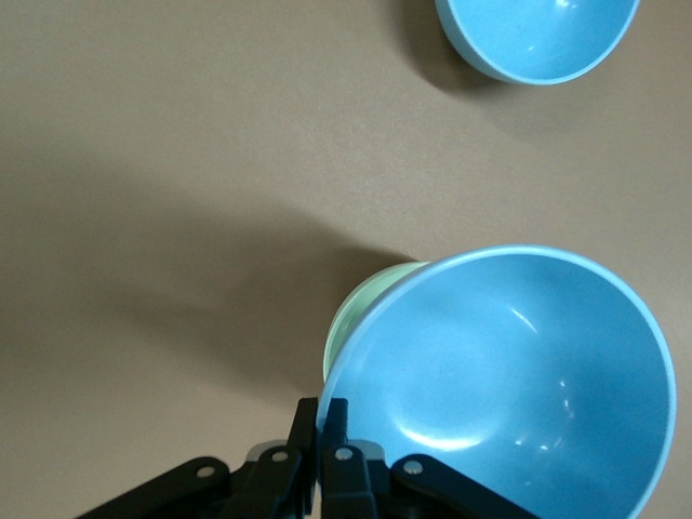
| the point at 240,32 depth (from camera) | 10.4 in |
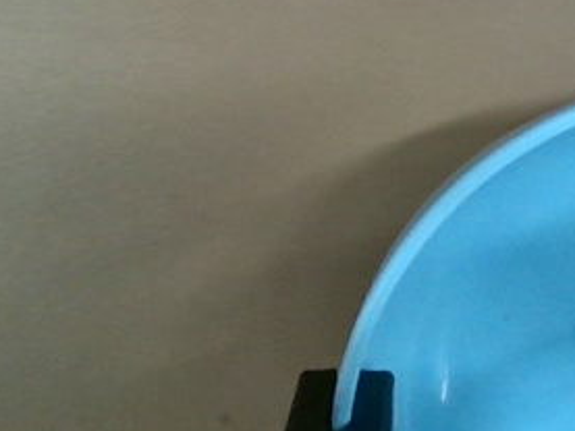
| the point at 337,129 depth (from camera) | 7.3 in |
